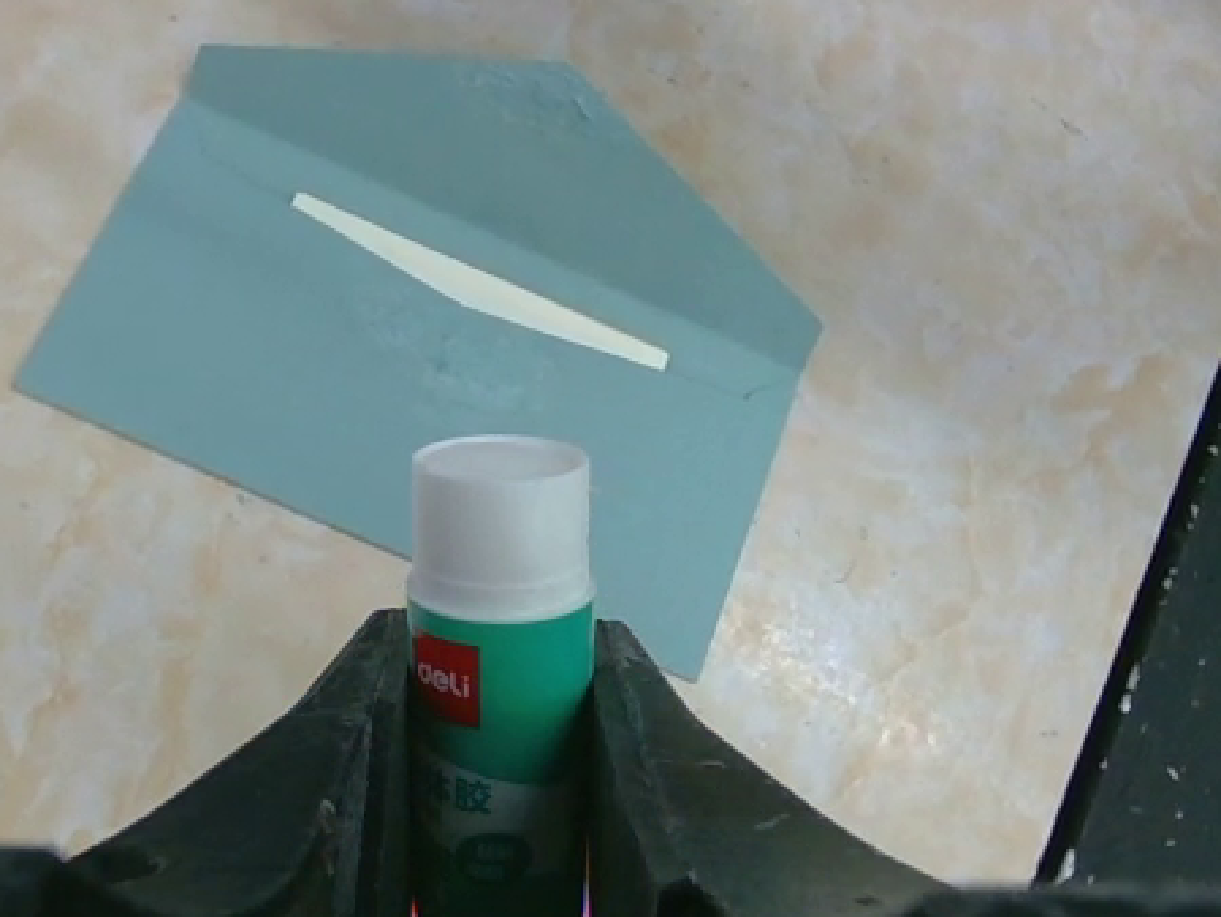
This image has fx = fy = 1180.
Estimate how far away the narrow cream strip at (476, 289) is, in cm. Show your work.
True size ≈ 12.5 cm
Endpoints: (302, 213), (663, 371)
Size in the image = √((663 - 302)² + (371 - 213)²) = 394 px
Depth = focal length · true size / size in the image = 1180 · 12.5 / 394 = 37.4 cm
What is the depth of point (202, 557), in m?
0.34
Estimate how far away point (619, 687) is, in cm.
11.7
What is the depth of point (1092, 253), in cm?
42.3
